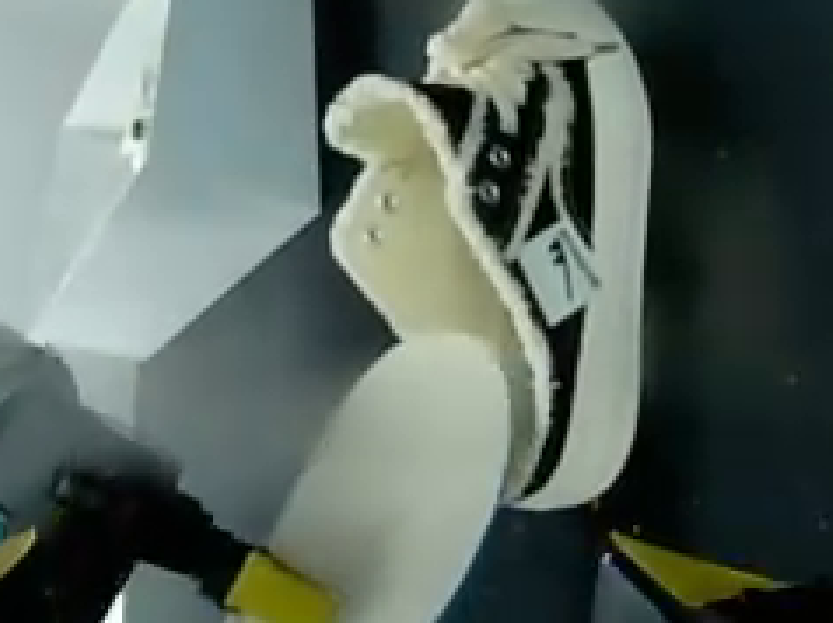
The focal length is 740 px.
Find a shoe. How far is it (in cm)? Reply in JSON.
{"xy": [491, 215], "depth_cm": 26.8}
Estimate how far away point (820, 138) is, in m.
0.237
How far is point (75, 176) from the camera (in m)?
0.858
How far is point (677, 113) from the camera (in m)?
0.300
